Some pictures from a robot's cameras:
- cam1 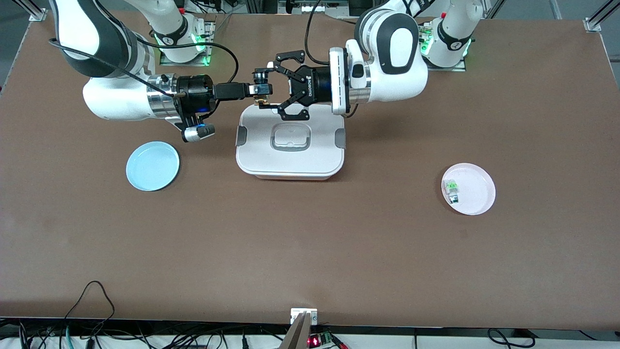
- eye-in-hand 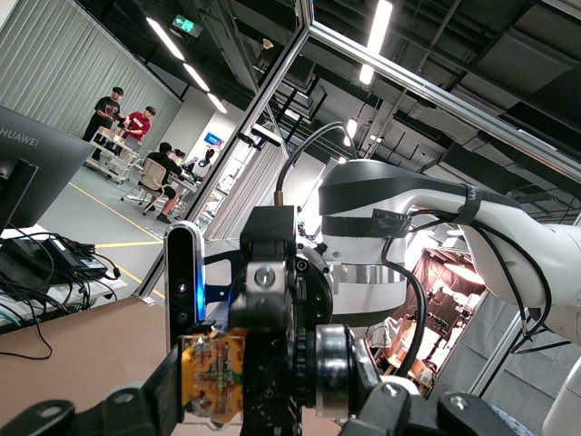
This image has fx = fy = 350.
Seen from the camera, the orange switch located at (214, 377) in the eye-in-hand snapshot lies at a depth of 5.9 inches.
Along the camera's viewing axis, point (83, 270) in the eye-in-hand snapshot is 43.5 inches out.
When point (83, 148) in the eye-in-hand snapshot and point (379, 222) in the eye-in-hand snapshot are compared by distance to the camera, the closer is point (379, 222) in the eye-in-hand snapshot.
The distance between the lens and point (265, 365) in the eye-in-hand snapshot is 5.9 inches.
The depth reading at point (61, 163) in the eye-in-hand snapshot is 38.6 inches.
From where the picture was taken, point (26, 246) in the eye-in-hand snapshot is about 39.3 inches away.
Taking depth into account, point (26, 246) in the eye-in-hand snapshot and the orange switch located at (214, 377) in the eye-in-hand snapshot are 44.0 inches apart.
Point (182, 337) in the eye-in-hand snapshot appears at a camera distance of 6.0 inches.
